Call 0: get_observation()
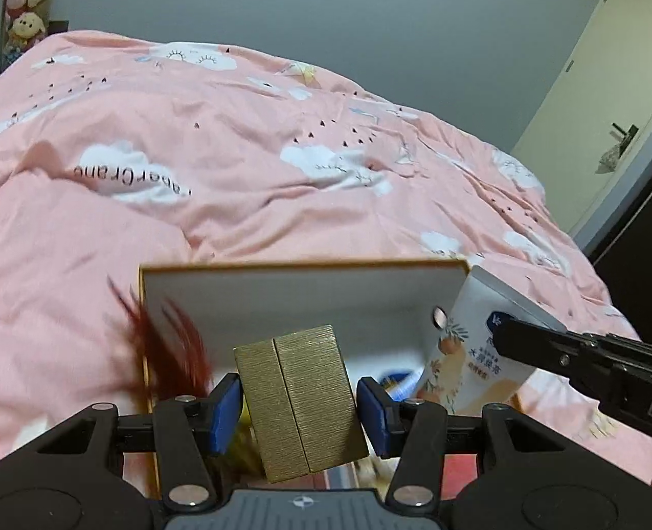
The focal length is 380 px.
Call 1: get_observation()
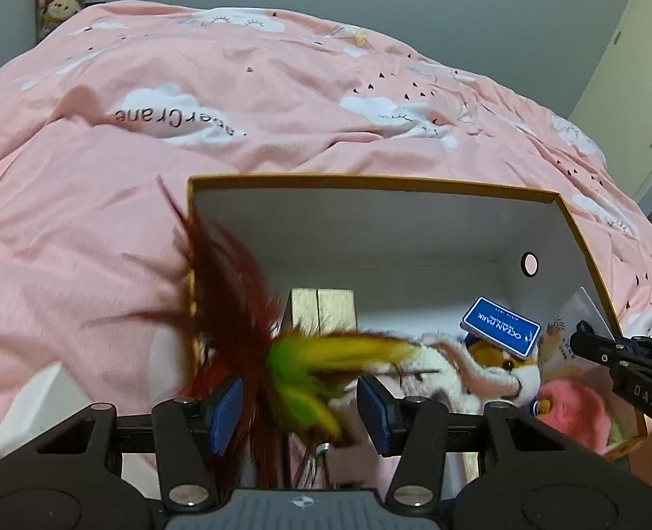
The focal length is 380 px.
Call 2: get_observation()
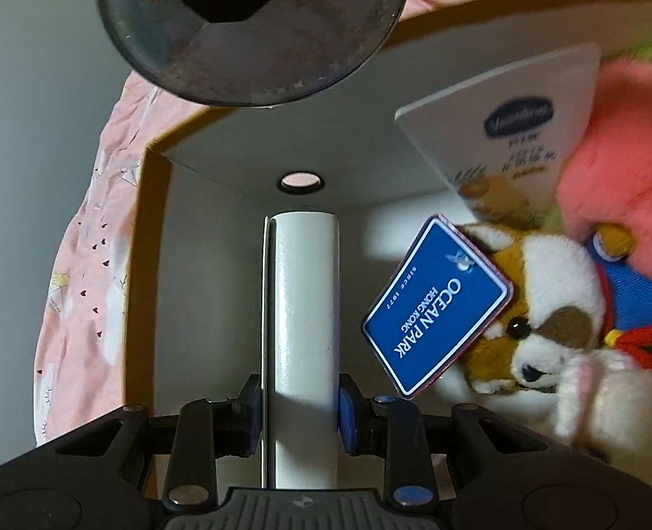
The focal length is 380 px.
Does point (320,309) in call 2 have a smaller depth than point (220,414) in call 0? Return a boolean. false
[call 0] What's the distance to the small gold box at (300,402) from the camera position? 13.0 cm
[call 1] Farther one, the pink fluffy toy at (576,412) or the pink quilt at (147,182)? the pink quilt
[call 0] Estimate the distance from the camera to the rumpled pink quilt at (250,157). 54.5 cm
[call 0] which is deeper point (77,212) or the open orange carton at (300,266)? point (77,212)
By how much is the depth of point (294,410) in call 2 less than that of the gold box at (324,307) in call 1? 11.9 cm
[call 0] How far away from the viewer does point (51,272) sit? 26.2 cm
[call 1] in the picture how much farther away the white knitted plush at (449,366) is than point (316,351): 3.8 cm
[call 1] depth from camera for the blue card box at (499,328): 27.0 cm
